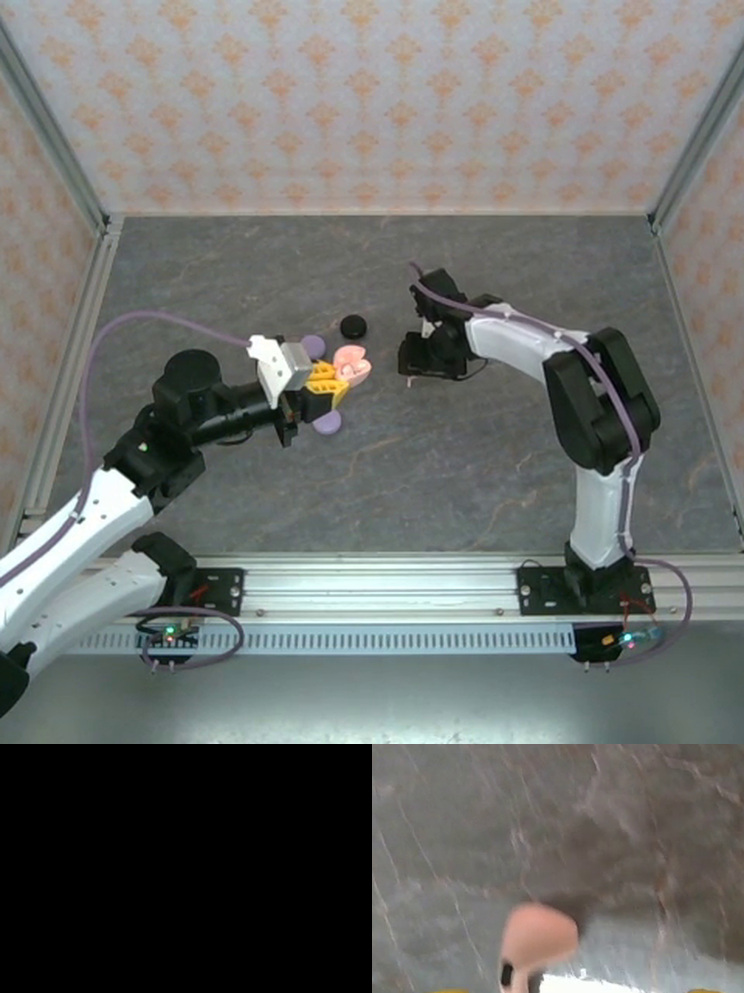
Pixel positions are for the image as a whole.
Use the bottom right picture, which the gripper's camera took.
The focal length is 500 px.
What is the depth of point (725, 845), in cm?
10.2
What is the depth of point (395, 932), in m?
0.130
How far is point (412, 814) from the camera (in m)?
0.121
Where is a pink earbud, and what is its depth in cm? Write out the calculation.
Pixel: (534, 950)
Opposite edges: (500, 991), (558, 910)
Span in pixels = sqrt((558 - 500)^2 + (991 - 910)^2) = 100 px
Actual span ≈ 2.2 cm
Distance = focal length * actual span / span in pixels = 500 * 2.2 / 100 = 11.0 cm
